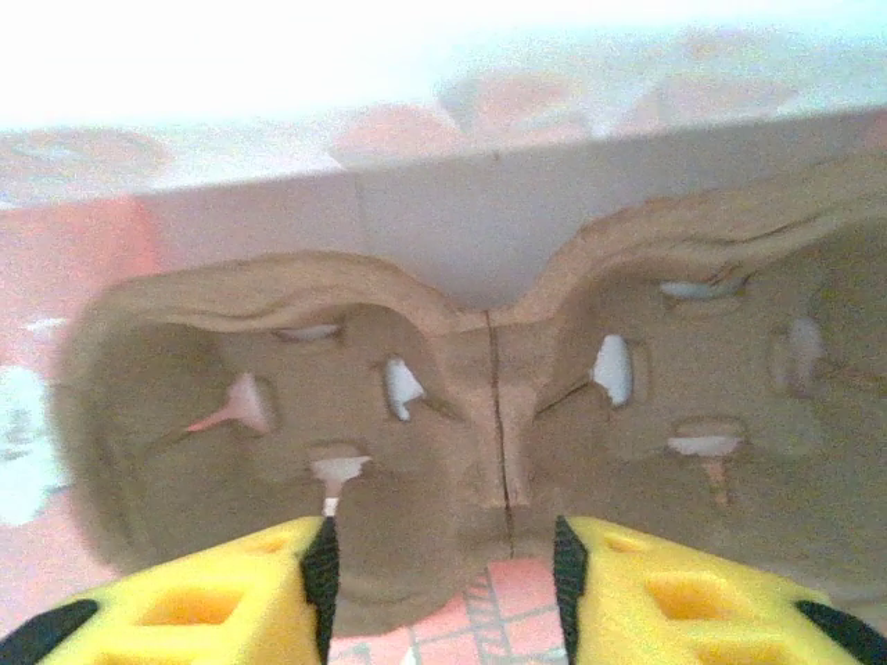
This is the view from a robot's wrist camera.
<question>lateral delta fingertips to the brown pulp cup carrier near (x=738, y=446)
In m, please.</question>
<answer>0.090 metres right, approximately.</answer>
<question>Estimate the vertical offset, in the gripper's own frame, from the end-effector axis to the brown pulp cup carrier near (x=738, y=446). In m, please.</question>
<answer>It's 0.030 metres down in the gripper's frame.</answer>
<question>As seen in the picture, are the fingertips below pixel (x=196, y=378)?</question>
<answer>Yes.</answer>
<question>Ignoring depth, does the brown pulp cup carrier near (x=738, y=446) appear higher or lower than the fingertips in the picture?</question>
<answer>In the picture, the brown pulp cup carrier near (x=738, y=446) appears higher than the fingertips.</answer>
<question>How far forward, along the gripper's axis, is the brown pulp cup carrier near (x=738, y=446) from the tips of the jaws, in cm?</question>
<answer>6.6 centimetres forward.</answer>
